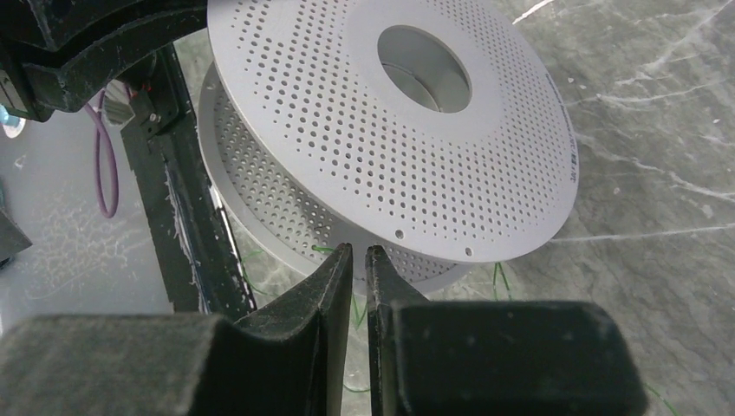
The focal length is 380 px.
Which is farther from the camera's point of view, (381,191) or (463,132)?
(463,132)

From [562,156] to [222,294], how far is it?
0.370m

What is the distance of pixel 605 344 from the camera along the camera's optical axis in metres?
0.032

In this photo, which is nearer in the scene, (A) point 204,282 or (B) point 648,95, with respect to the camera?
(B) point 648,95

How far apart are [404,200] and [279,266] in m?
0.280

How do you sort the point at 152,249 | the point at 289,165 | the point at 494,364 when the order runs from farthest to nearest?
the point at 152,249 → the point at 289,165 → the point at 494,364

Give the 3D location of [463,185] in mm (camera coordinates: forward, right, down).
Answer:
(162, 38, -9)

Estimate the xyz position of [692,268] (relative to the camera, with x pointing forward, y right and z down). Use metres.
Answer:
(0.255, 0.218, 0.042)

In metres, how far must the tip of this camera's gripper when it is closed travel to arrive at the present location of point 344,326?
0.041

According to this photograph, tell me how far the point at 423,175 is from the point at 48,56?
0.428ft

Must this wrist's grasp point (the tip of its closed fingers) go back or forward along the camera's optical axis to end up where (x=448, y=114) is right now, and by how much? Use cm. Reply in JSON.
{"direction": "forward", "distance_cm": 2.8}

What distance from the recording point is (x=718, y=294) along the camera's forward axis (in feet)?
0.813

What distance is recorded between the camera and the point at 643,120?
0.273 metres

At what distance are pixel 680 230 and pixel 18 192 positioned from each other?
88.2 cm

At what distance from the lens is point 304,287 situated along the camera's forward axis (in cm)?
10.0

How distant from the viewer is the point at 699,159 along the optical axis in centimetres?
25.8

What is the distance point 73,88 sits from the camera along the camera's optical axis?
12.3 cm

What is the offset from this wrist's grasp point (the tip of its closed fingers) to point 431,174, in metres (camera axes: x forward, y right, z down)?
(0.007, 0.029, -0.032)

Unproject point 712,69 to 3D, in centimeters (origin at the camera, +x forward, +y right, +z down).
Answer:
(25.9, 23.6, -9.5)

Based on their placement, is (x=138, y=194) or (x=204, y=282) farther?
(x=138, y=194)

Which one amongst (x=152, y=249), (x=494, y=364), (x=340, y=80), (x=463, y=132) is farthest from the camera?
(x=152, y=249)

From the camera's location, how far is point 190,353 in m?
0.032

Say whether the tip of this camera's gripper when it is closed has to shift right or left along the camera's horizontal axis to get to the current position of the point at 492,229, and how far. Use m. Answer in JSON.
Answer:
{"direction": "right", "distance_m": 0.056}

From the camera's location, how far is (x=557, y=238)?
0.950 ft

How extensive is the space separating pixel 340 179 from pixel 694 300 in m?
0.268

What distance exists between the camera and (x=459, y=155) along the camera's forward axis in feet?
0.554

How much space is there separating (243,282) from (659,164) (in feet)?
1.290
